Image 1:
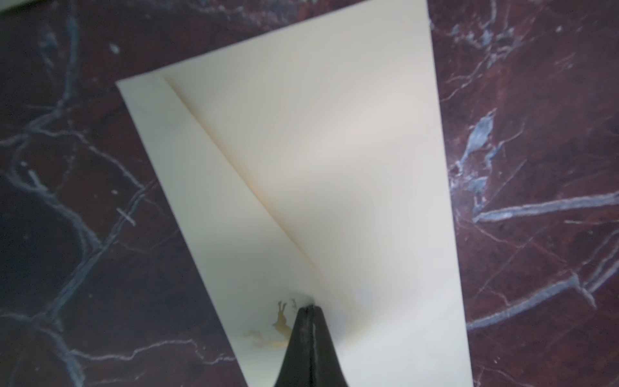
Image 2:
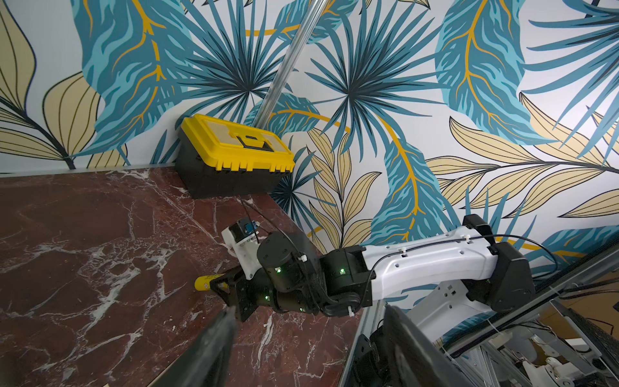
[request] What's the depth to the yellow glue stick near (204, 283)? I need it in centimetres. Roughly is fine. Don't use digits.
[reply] Forty-three centimetres
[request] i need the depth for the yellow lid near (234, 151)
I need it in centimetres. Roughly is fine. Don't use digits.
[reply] Fifty-nine centimetres
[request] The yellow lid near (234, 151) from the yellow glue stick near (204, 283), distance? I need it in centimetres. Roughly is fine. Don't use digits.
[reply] Thirty-two centimetres
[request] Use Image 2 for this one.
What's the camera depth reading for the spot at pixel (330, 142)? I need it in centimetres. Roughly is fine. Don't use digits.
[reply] Seventy-nine centimetres
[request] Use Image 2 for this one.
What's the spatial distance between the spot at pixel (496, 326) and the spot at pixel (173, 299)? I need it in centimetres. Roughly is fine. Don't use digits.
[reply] Eighty-six centimetres
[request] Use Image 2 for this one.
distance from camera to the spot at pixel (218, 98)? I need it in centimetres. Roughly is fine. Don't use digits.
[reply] Sixty-nine centimetres
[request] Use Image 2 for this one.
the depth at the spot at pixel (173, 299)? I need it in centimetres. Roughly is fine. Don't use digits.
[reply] Forty-two centimetres
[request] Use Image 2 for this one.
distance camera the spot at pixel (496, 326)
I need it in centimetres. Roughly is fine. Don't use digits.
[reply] Sixty-three centimetres
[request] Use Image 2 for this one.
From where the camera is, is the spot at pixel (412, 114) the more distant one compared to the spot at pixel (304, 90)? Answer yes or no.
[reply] No
